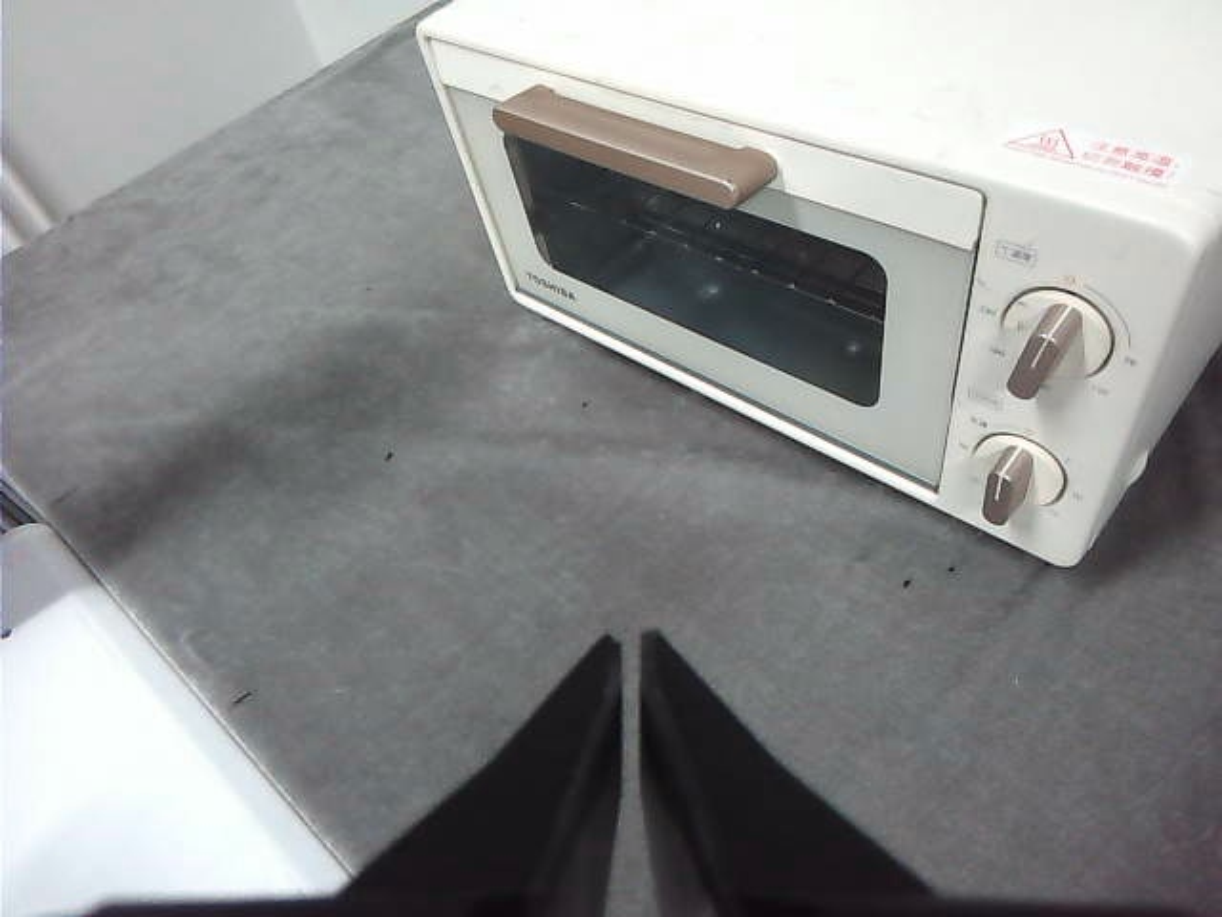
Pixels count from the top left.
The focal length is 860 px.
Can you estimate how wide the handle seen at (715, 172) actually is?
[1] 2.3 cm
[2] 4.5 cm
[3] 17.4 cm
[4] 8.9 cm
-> [1] 2.3 cm
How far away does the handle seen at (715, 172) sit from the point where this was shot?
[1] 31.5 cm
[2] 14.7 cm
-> [1] 31.5 cm
